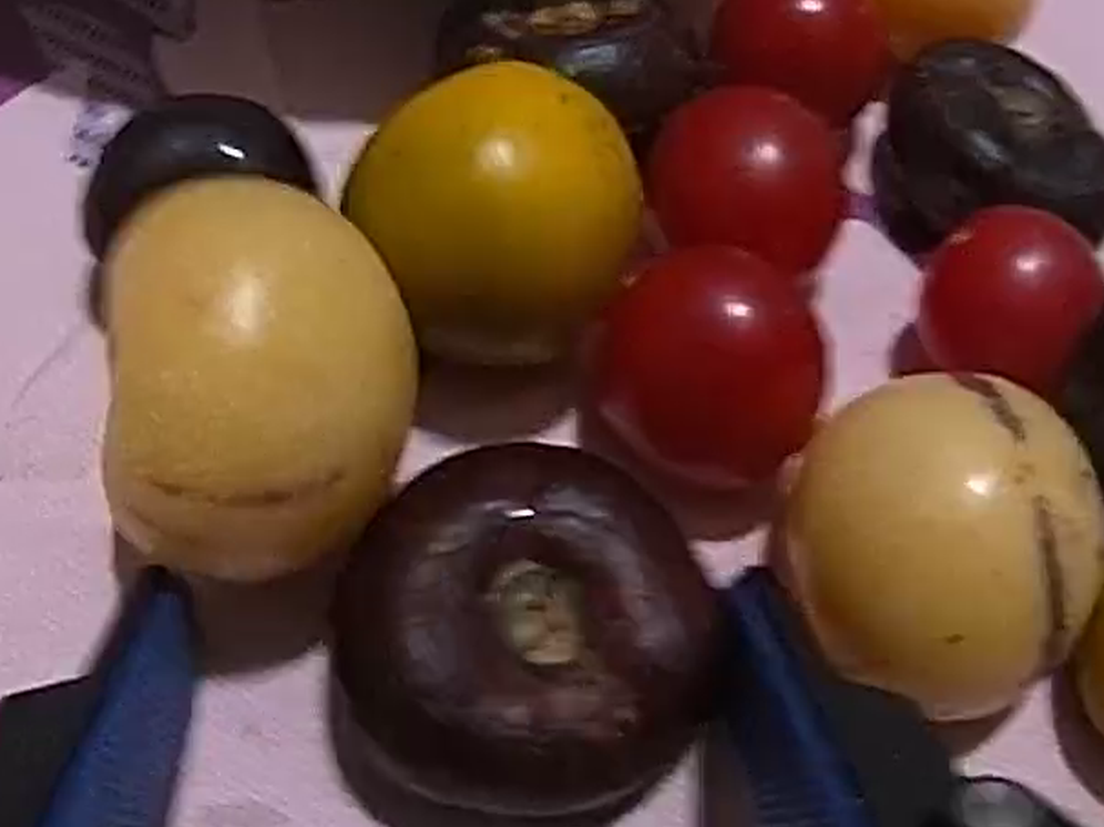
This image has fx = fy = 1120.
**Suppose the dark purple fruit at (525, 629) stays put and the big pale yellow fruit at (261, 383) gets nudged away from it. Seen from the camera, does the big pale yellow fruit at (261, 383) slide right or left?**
left

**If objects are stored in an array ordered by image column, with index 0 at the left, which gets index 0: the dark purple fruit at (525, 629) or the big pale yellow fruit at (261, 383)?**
the big pale yellow fruit

